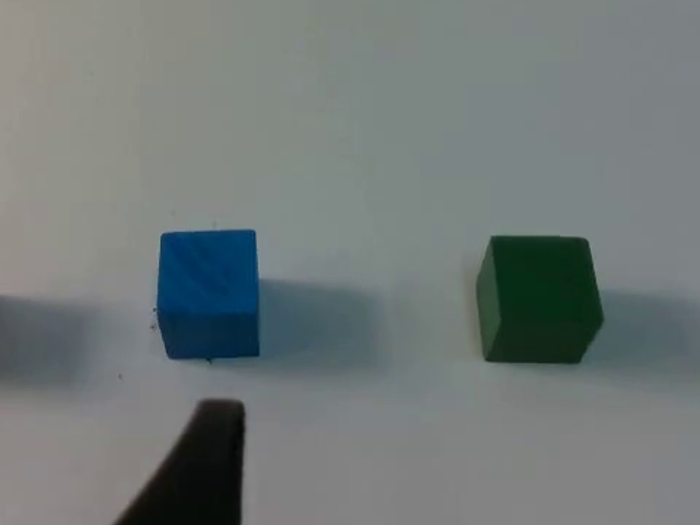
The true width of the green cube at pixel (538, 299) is 2.6 inches.
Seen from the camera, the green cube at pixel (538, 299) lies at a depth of 17.2 inches.
